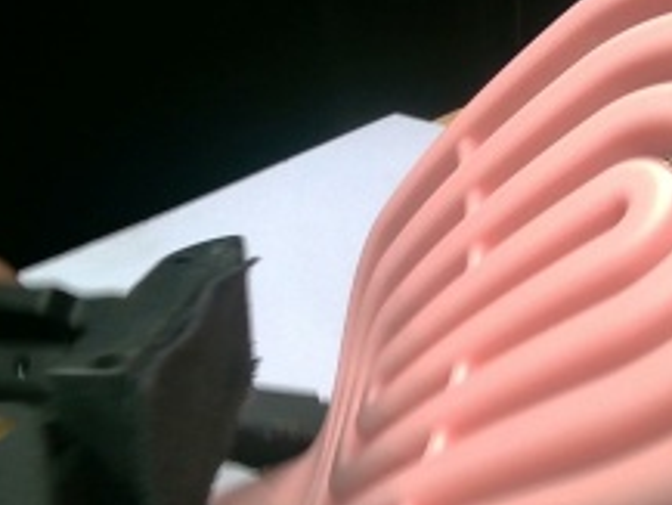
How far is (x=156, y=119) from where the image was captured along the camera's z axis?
1.195 m

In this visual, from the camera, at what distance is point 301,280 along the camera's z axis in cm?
39.8

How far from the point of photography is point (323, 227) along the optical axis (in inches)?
17.68

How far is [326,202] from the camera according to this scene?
1.583 ft

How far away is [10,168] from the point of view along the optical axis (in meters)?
1.100

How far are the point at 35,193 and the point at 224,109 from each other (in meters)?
0.342

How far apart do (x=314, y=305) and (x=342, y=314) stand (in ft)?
0.065

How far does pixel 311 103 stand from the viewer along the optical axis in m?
1.347

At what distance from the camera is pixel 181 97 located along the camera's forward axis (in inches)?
47.52

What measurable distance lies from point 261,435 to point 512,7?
140.1 cm

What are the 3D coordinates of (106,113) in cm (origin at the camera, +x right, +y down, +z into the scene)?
(-36.9, -22.9, 114.9)

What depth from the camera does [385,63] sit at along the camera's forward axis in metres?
1.401

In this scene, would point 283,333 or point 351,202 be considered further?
point 351,202

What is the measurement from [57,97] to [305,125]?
45.1cm

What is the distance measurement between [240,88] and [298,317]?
3.171 ft

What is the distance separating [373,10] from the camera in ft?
4.406

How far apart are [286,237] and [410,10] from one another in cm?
107.3

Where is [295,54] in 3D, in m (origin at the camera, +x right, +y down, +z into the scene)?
(-0.074, -0.379, 1.296)

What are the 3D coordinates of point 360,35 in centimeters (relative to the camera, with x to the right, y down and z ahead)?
(5.2, -43.7, 135.0)
